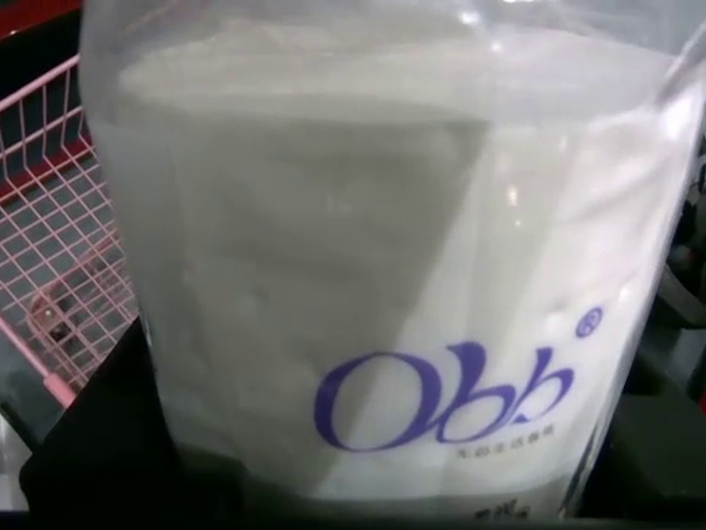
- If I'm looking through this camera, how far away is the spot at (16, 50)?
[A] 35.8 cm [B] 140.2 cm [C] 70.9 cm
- C
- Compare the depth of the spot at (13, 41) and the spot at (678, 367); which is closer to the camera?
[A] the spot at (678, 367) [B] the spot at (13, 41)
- B
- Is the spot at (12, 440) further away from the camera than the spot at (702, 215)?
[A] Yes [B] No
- B
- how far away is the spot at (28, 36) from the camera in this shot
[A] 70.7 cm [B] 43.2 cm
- A
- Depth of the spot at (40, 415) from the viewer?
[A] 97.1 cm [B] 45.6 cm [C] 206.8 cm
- A
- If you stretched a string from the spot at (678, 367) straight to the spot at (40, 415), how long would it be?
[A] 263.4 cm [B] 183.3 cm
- B
